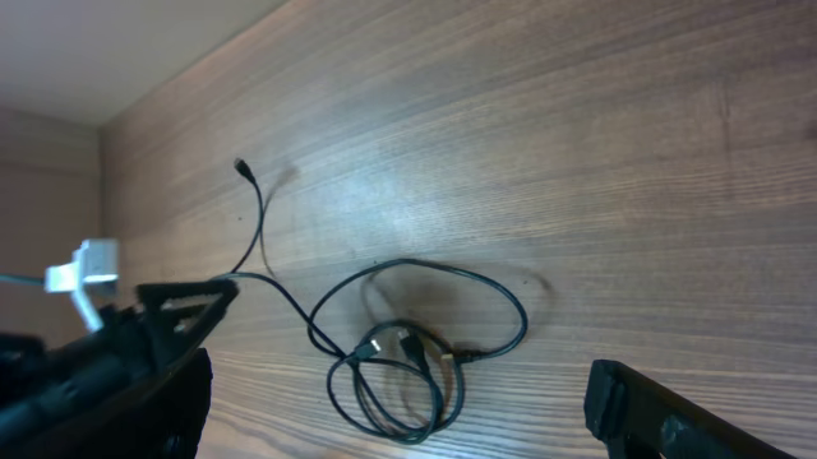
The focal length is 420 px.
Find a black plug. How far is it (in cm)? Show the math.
Location: (412, 346)
Endpoints: (404, 329), (426, 373)
Size in the image = √((426 − 404)² + (373 − 329)²) = 49 px
Actual size ≈ 5.4 cm
Distance from the camera = focal length × actual size ÷ size in the image = 420 × 5.4 ÷ 49 = 46.3 cm
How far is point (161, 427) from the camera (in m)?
0.077
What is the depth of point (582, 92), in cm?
37.0
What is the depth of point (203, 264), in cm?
69.5
